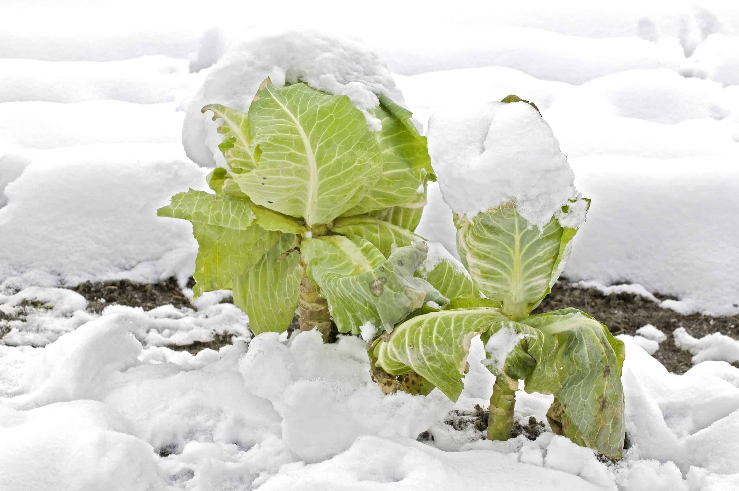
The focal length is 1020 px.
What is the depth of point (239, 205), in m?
1.172
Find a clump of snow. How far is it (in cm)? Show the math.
Pixel: (284, 69)
Endpoints: (189, 107), (378, 56)
Apparent size = √((378 − 189)² + (107 − 56)²) = 196 px
Physical size ≈ 23.1 cm
Depth = focal length × physical size ÷ apparent size = 1020 × 23.1 ÷ 196 = 120.2 cm
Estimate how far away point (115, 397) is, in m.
1.167
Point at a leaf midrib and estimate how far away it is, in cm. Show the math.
Pixel: (309, 165)
Endpoints: (271, 89), (315, 222)
Apparent size = √((315 − 271)² + (222 − 89)²) = 140 px
Physical size ≈ 15.7 cm
Depth = focal length × physical size ÷ apparent size = 1020 × 15.7 ÷ 140 = 114.4 cm
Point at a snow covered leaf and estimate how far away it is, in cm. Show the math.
Pixel: (309, 153)
Endpoints: (262, 85), (346, 209)
Apparent size = √((346 − 262)² + (209 − 85)²) = 150 px
Physical size ≈ 16.6 cm
Depth = focal length × physical size ÷ apparent size = 1020 × 16.6 ÷ 150 = 112.9 cm
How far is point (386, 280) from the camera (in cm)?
104.3
